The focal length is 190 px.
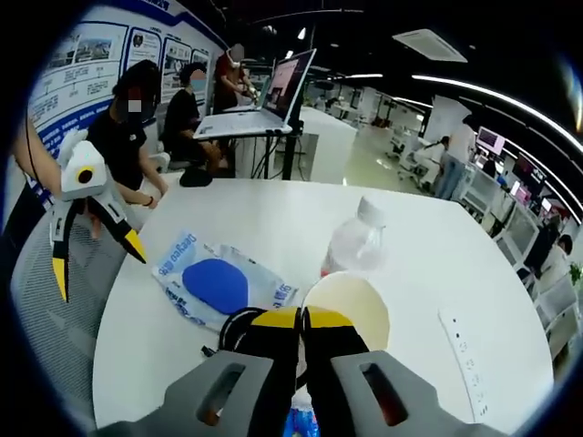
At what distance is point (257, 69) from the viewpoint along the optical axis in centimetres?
374.5

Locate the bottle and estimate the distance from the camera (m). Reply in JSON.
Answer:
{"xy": [355, 246], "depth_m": 0.175}

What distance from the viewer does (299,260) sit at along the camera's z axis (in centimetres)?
32.3

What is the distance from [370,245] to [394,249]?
0.849 feet

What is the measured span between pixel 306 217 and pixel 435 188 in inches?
128.70

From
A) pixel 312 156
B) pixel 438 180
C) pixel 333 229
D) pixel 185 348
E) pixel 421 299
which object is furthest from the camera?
pixel 438 180

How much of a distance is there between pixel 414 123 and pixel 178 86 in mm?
5553

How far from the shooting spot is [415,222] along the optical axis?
490mm

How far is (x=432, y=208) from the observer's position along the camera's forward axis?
1.945 feet

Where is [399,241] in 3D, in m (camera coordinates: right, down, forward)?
(0.231, 0.047, 0.407)

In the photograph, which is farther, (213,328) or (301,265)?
(301,265)

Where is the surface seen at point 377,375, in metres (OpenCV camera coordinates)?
(0.025, 0.051, 0.044)

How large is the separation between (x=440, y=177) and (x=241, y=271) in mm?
3493

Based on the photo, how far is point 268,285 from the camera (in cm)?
26.0

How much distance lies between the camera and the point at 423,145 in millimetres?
2980

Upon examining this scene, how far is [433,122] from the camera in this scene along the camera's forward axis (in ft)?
12.77

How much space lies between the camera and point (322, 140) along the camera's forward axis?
176.7 cm

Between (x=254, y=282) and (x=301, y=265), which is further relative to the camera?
(x=301, y=265)
